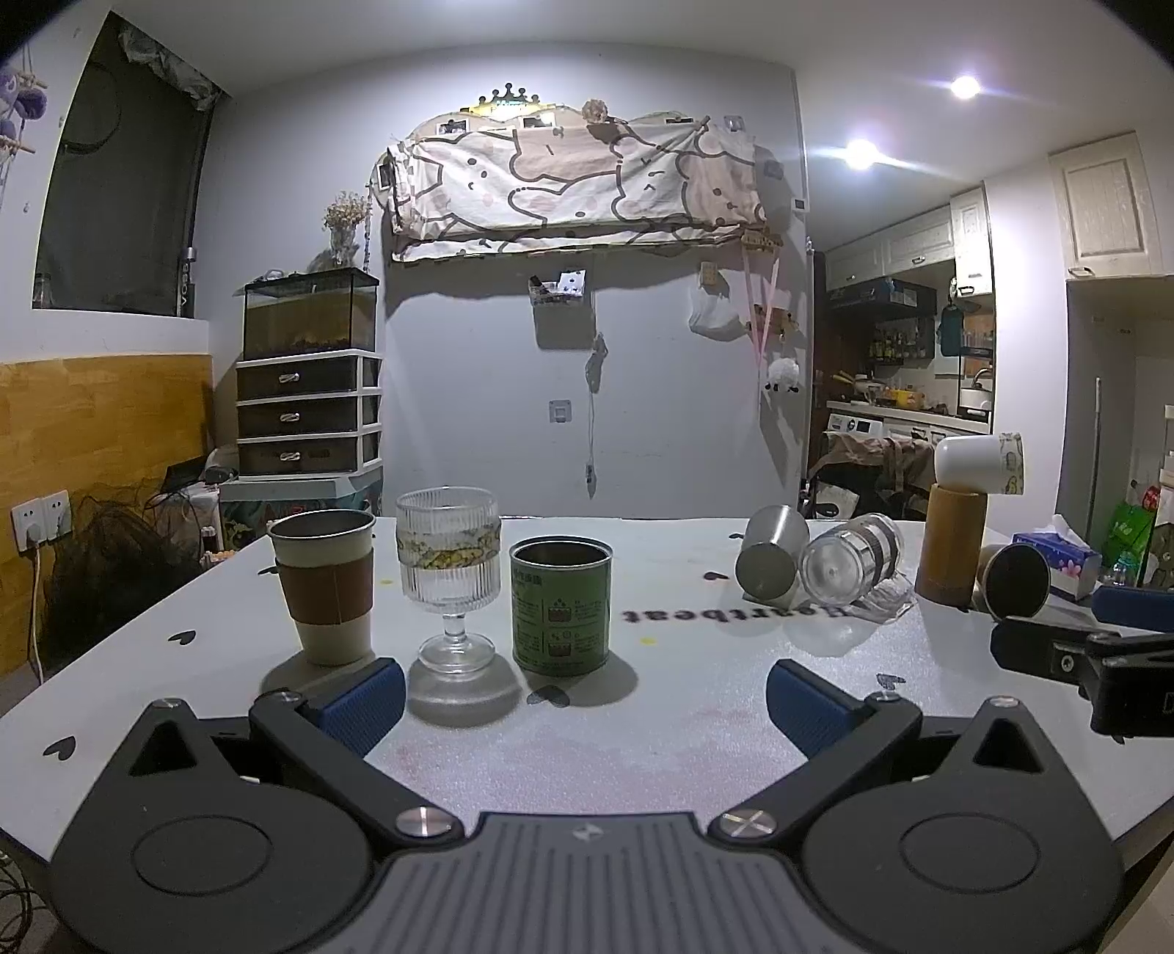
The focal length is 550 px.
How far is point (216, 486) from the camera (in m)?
1.052
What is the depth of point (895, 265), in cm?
228.0
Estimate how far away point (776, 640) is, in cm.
41.9
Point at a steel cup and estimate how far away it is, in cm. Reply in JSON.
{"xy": [771, 561], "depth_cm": 48.2}
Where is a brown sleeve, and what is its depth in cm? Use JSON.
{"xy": [323, 583], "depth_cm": 33.6}
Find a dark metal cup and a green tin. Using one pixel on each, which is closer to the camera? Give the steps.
Dark metal cup: pixel (1018, 581), depth ≈ 41.6 cm
Green tin: pixel (562, 605), depth ≈ 35.4 cm
Comparison: 35.4 < 41.6
Closer: green tin
